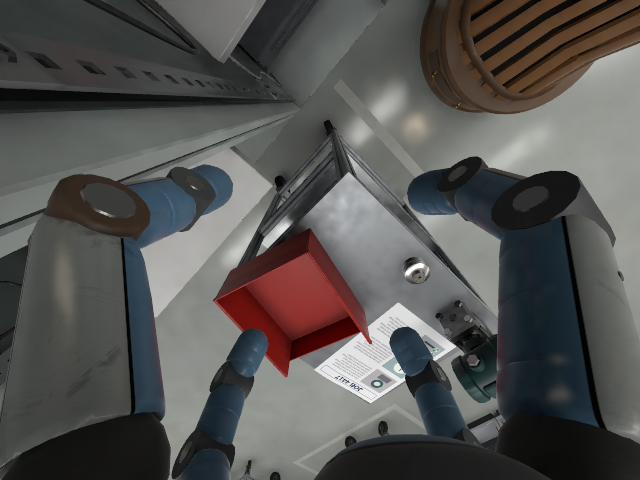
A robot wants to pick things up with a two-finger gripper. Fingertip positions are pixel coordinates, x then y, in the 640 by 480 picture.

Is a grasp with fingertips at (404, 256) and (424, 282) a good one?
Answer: Yes

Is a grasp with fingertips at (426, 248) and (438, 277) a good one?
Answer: No

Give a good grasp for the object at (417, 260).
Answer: [[399, 276], [431, 261]]

